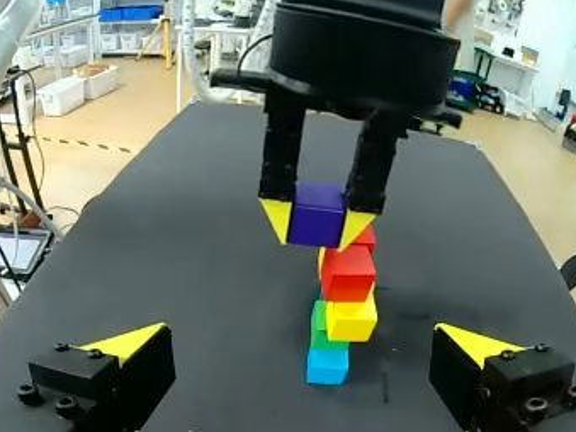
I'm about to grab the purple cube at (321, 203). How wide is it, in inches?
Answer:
around 1.2 in
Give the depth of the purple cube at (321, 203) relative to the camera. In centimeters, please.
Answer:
around 21.9 cm
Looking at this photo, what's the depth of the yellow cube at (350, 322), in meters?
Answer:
around 0.241 m
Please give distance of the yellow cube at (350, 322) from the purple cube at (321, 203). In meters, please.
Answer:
around 0.088 m
